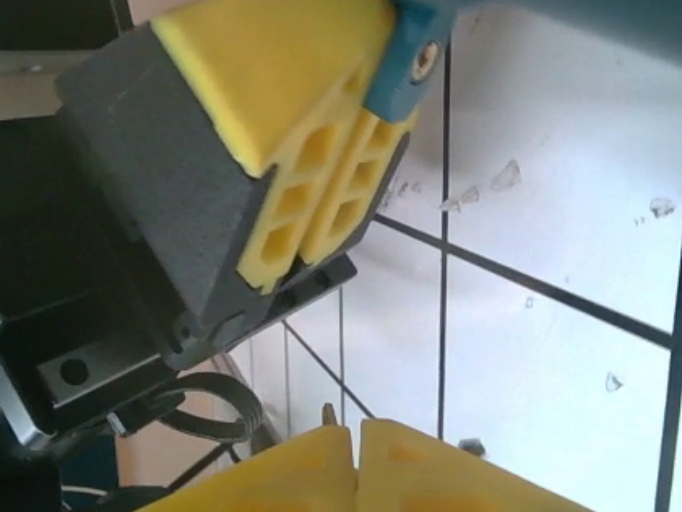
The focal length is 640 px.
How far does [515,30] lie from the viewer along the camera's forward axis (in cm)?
18.1

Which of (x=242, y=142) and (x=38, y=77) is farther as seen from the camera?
(x=38, y=77)

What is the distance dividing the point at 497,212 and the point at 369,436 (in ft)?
0.427

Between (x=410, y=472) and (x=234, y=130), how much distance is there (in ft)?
0.199

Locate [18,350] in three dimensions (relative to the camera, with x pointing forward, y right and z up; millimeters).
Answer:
(128, -64, -19)

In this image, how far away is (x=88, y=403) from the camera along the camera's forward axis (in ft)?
0.432

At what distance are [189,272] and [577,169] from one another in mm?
104

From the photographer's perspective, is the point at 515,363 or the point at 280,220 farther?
the point at 515,363

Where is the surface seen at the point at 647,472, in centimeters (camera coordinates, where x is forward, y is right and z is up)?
(15.7, 7.4, -5.2)

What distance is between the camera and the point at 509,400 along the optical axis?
207mm

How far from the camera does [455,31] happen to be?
0.209 meters

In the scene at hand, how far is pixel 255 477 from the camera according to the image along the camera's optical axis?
0.247 ft

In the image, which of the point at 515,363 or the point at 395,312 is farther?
the point at 395,312

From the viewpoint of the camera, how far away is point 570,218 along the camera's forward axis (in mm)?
171

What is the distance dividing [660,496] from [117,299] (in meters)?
0.134

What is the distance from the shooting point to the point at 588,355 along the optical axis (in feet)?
0.560

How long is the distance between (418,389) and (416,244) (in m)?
0.060

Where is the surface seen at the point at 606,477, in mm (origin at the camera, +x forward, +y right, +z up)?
(170, 69, -58)

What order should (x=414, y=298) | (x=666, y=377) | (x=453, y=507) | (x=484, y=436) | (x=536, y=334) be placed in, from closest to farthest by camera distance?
(x=453, y=507) < (x=666, y=377) < (x=536, y=334) < (x=484, y=436) < (x=414, y=298)

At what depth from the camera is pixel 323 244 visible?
0.477 ft

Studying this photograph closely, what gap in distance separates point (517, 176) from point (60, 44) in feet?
0.430

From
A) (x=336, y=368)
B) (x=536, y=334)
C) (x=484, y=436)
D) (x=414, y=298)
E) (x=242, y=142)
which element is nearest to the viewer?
(x=242, y=142)

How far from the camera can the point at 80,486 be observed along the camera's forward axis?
0.714 metres
